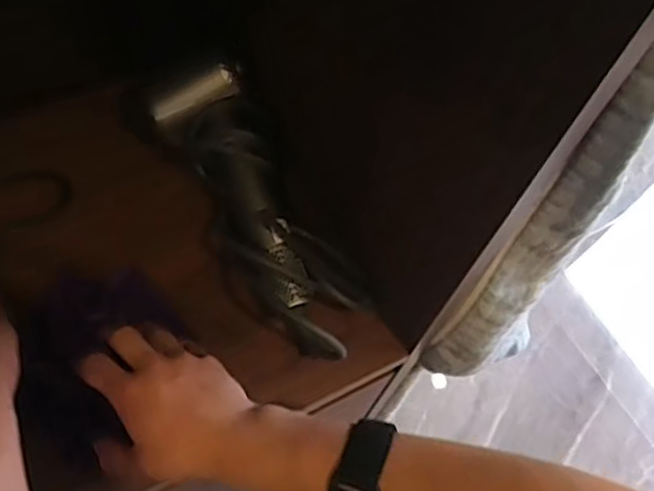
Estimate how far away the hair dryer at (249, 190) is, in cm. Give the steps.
Endpoints: (175, 67), (340, 359)
True size ≈ 28.0 cm
Apparent size = √((340 - 175)² + (359 - 67)²) = 335 px
Focal length ≈ 660 px
Depth = focal length · true size / apparent size = 660 · 28.0 / 335 = 55.2 cm
